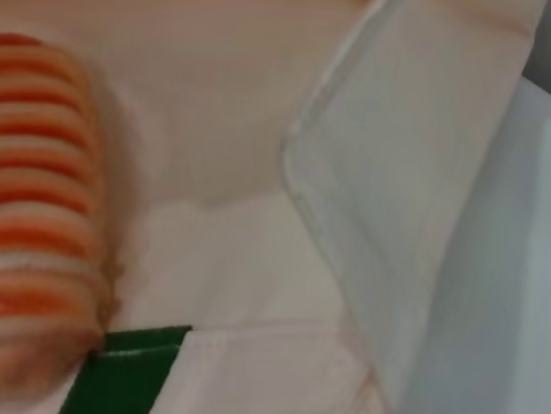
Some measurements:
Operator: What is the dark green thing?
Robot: a green band or stripe
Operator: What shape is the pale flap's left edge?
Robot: It sticks out in a blunt, rounded point.
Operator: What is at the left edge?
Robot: It is a ribbed object or picture with orange and pale bands.
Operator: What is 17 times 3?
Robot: fifty-one
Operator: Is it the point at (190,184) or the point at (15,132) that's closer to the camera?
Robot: The point at (15,132)
